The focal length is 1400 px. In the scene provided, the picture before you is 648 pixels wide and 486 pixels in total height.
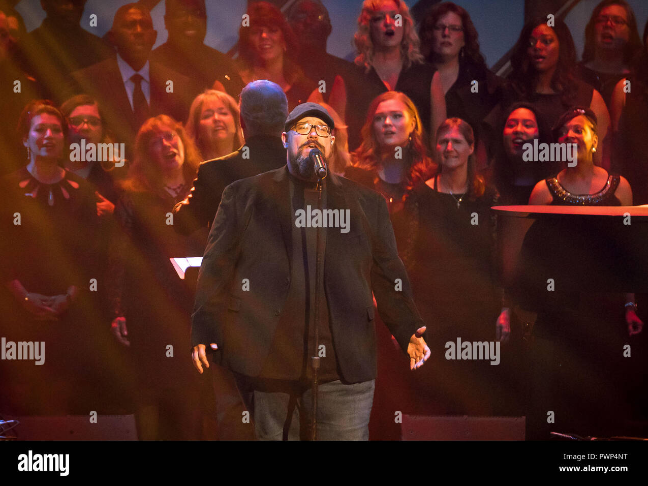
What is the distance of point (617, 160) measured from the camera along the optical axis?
9.66 metres

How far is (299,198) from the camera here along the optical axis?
6672mm

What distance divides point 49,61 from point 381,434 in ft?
11.1

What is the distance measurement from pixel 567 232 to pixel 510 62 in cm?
280

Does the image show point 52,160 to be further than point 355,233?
Yes

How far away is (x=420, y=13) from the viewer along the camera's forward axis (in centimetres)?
962

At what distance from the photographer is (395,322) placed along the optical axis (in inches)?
265

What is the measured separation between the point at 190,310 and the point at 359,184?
101 inches

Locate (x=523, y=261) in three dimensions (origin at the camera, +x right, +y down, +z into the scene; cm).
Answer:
(105, 10, 739)

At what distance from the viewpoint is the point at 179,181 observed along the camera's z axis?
31.3 feet

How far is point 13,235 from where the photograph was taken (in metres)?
9.53

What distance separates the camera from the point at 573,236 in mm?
7079

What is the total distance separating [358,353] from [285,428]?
0.48 meters

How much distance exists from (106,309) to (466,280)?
2.47 meters

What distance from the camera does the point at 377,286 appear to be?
690cm

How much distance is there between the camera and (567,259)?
7.07m

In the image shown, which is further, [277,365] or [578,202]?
[578,202]

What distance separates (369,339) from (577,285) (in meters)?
1.19

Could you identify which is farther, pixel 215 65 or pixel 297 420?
pixel 215 65

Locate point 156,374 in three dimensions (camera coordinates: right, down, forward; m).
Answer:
(-1.14, 0.89, 9.51)

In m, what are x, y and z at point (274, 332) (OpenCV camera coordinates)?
(-0.23, 0.41, 6.36)
